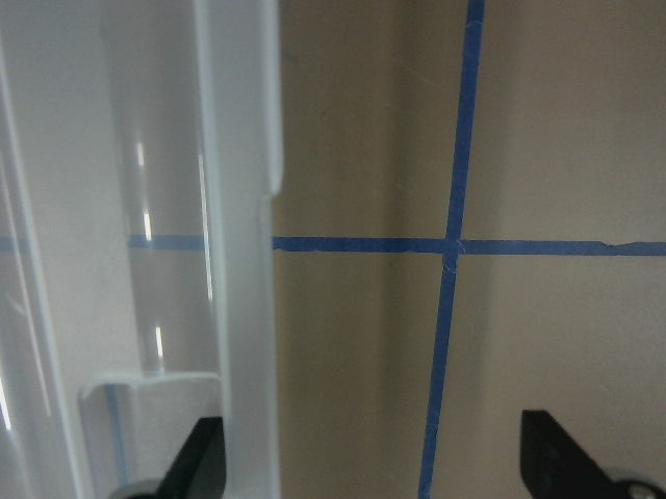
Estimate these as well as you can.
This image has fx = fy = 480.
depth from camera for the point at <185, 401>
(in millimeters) Approx. 346 millimeters
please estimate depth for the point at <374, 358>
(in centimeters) Approx. 34.5 centimeters
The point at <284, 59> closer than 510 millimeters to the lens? Yes
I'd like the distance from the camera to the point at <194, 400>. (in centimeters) Approx. 34.6 centimeters
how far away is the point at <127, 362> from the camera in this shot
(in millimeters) Approx. 334 millimeters
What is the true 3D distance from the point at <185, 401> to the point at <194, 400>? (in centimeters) Approx. 0.6 centimeters
